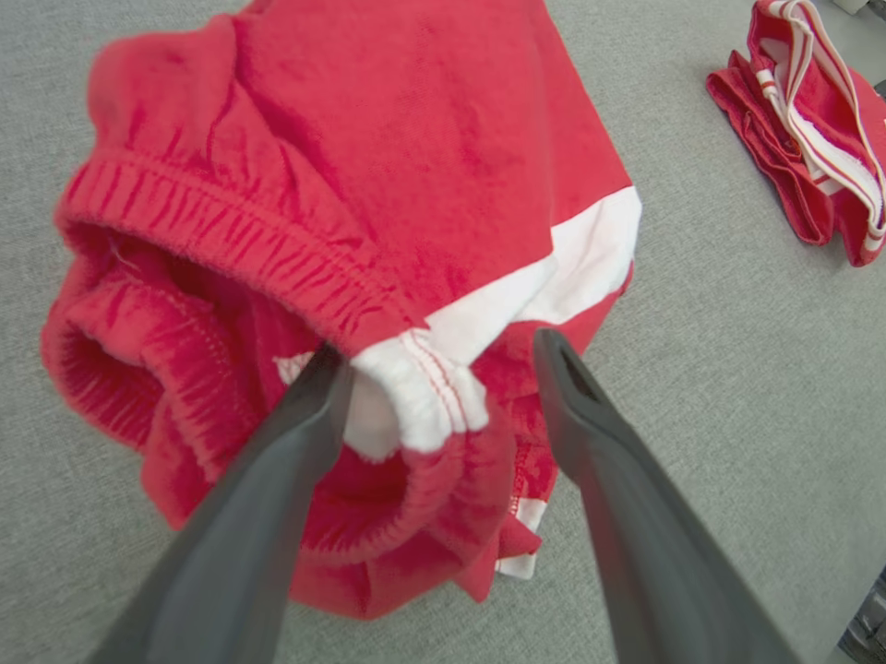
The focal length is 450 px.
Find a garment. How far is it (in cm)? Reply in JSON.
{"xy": [353, 187], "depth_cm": 10.5}
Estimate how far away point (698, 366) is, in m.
0.21
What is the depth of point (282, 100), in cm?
10.0
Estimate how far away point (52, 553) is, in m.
0.12
